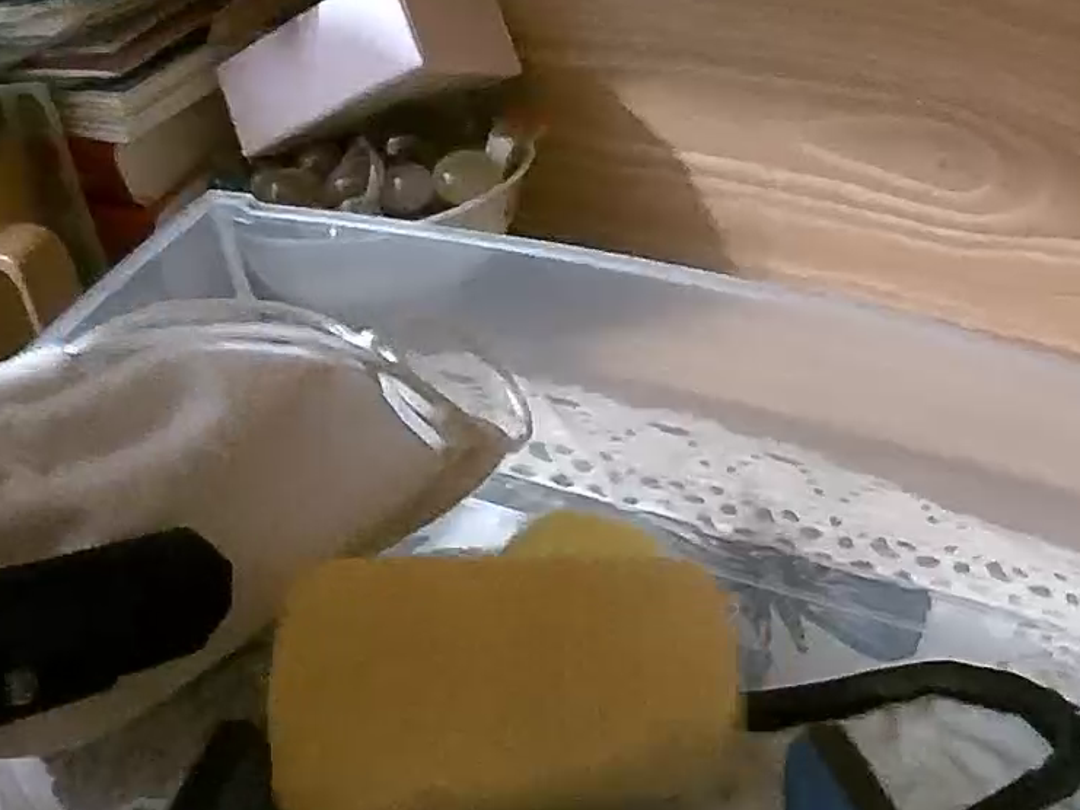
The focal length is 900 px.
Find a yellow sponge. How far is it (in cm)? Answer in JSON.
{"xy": [443, 695], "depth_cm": 10.8}
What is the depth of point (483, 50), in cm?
25.9
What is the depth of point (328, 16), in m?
0.23
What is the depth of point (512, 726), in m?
0.11
